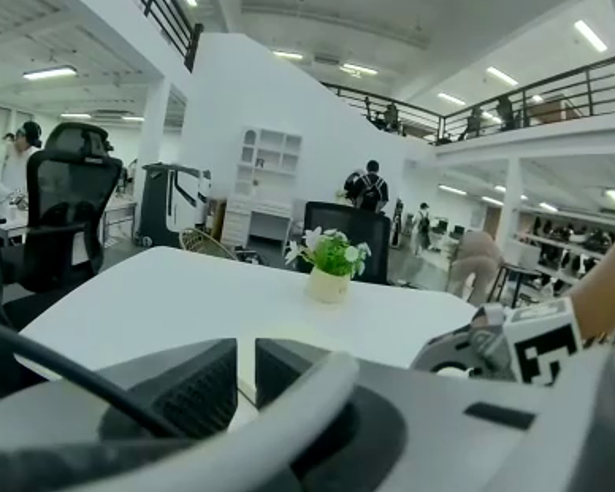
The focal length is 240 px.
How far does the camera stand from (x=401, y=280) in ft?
12.860

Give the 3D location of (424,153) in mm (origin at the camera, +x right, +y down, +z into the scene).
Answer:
(2862, -2112, 5457)

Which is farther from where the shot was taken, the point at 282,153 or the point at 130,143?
the point at 130,143

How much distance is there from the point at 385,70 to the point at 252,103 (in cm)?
534.2

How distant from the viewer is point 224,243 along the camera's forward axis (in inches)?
135.44

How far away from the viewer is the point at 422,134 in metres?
5.806

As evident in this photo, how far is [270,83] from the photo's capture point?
3.382 metres

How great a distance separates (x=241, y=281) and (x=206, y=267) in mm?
128

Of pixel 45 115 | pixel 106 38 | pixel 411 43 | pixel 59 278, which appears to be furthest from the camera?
pixel 411 43

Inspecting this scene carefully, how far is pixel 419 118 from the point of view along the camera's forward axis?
5.491m

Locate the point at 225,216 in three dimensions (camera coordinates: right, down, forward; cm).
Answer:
(-120.0, -43.0, 337.8)

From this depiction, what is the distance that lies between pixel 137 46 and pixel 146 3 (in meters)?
0.801

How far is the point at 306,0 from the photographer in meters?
4.099

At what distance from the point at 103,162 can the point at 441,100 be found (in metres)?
8.690

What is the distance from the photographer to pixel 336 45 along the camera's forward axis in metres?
5.562

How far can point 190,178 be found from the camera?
2631mm

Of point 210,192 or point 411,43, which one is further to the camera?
point 411,43

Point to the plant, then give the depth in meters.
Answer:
(328, 259), 0.637 meters
